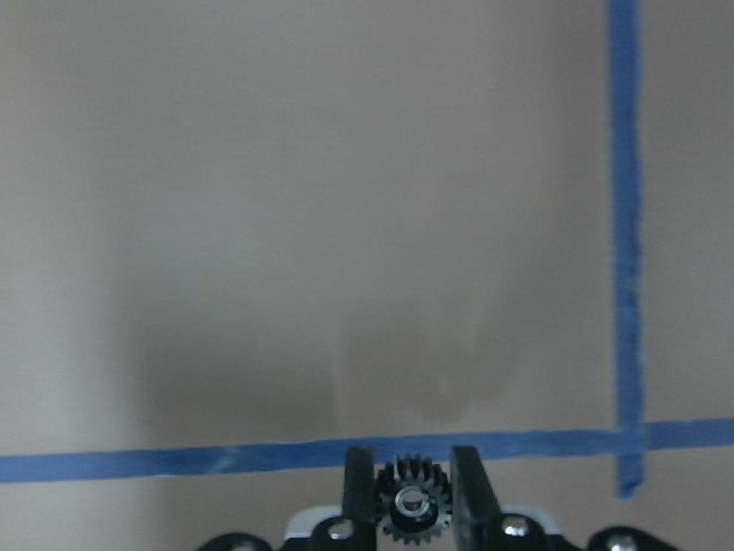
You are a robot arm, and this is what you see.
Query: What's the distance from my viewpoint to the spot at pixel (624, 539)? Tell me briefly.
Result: Estimated at 104 millimeters.
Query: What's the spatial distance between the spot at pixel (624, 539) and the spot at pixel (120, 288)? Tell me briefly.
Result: Estimated: 161 millimeters.
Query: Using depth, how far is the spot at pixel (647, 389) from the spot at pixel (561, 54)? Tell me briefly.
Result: Just about 113 millimeters.
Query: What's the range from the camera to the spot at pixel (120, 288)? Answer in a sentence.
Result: The spot at pixel (120, 288) sits about 187 millimeters away.
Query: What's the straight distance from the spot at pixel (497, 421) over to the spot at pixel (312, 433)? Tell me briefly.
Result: Estimated: 64 millimeters.
